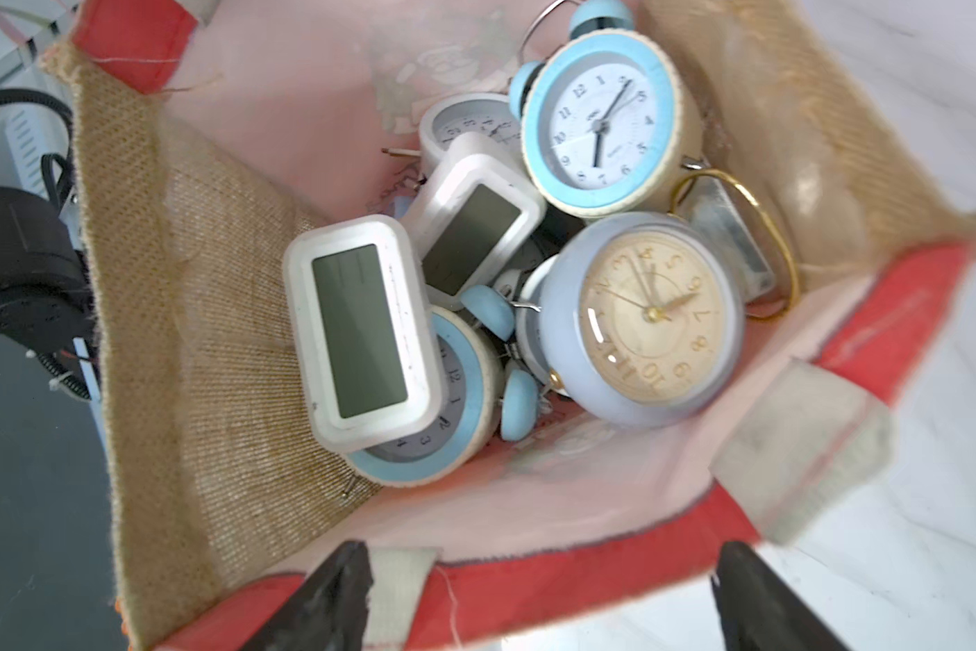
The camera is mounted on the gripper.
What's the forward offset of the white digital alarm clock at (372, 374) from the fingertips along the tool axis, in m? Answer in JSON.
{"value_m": 0.099}
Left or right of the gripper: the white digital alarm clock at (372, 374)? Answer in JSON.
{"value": "left"}
